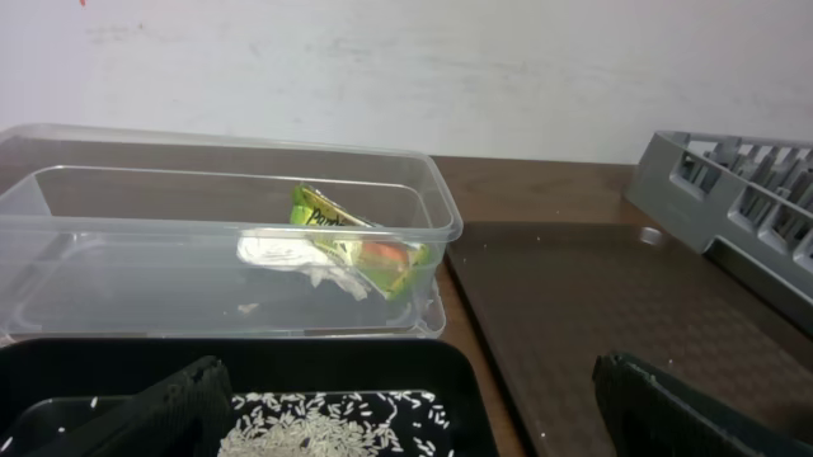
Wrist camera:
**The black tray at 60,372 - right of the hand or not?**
no

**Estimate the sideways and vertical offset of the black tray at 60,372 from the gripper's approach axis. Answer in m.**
Move 0.199 m left and 0.104 m down.

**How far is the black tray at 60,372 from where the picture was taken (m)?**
It's 0.233 m away.

